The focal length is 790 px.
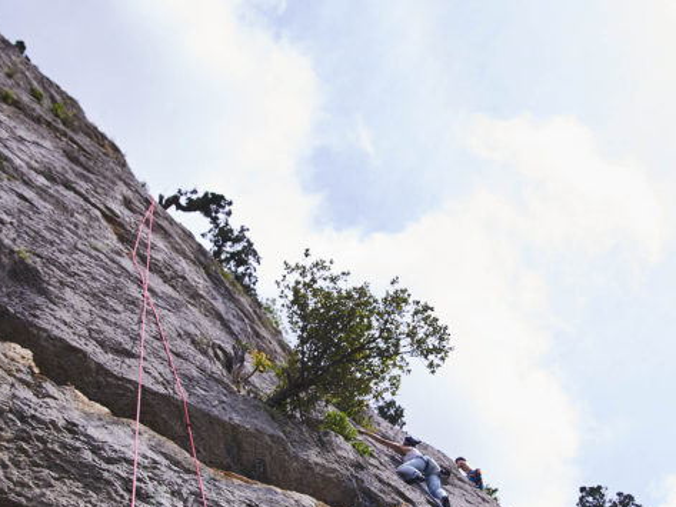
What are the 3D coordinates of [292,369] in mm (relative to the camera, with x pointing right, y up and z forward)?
(-683, -1688, 11383)

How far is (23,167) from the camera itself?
1071cm

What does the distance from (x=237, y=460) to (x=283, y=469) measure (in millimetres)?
829

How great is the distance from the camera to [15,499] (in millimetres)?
5852

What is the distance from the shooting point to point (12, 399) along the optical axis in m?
6.70

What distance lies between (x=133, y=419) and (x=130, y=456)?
37.3 inches

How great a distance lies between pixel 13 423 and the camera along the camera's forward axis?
6.46 metres

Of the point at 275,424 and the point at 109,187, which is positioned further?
the point at 109,187

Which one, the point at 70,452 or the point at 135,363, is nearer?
the point at 70,452

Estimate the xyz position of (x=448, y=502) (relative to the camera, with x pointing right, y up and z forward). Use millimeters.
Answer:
(1898, -4363, 13786)

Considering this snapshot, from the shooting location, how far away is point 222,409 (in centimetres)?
945

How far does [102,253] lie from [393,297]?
14.2 feet

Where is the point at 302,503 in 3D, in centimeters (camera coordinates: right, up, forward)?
(-44, -300, 927)

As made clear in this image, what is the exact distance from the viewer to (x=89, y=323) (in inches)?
336

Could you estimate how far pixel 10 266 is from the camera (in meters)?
8.23

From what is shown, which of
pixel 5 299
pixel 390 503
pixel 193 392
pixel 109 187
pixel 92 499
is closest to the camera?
pixel 92 499

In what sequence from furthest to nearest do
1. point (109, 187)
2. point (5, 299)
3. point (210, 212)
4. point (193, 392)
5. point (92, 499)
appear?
point (210, 212)
point (109, 187)
point (193, 392)
point (5, 299)
point (92, 499)

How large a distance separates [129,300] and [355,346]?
3512 mm

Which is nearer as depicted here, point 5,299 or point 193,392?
point 5,299

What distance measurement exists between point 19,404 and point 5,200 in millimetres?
3543

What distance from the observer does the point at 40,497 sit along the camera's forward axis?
6023 mm

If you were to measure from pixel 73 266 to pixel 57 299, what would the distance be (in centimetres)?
89

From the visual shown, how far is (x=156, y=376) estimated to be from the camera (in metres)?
8.78
